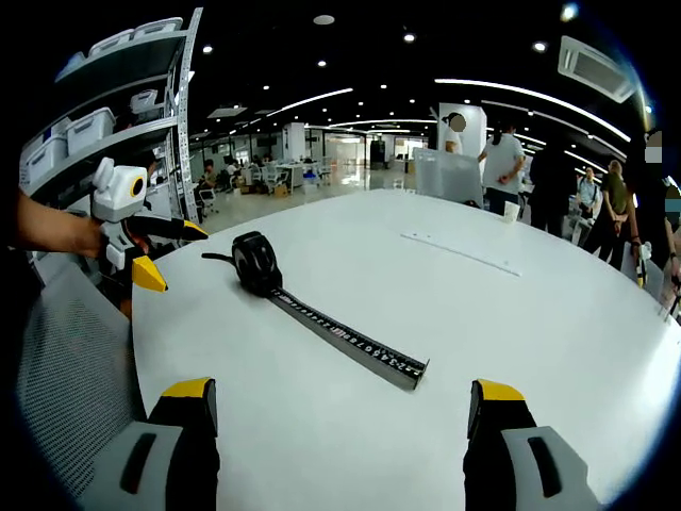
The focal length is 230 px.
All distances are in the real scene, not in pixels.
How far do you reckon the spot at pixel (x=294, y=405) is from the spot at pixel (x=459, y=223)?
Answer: About 654 mm.
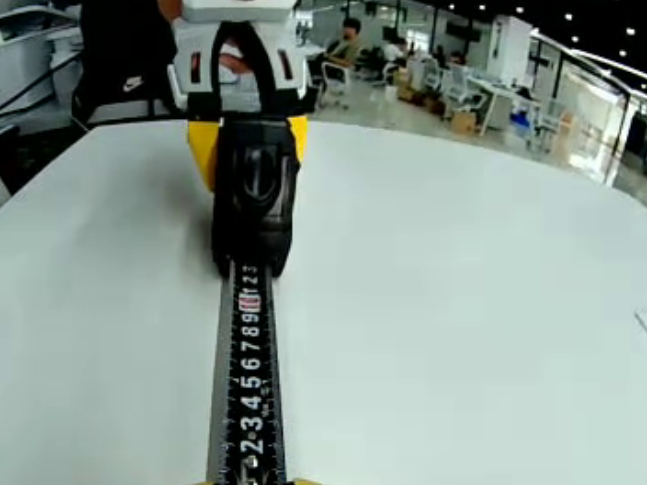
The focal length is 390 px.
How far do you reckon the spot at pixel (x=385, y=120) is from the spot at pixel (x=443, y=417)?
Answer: About 4158 mm.
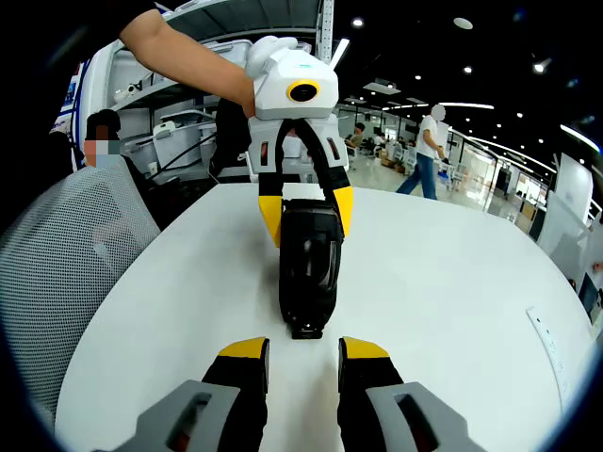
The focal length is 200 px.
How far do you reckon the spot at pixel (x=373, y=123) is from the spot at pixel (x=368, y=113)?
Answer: About 346 mm.
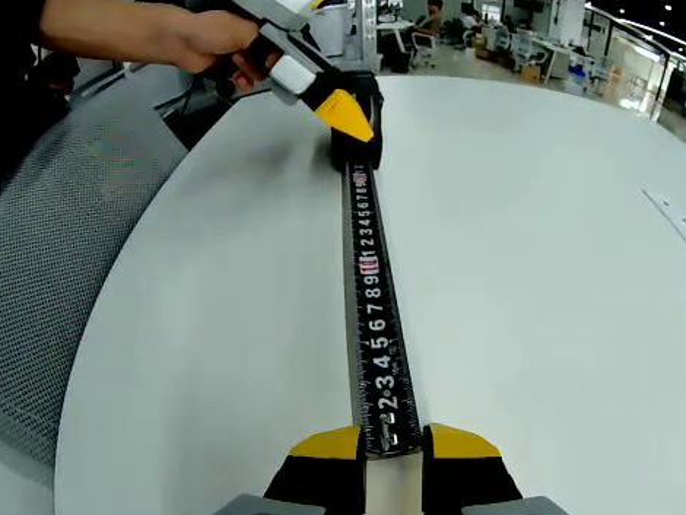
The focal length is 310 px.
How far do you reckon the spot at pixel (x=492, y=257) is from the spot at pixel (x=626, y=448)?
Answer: About 151 mm.
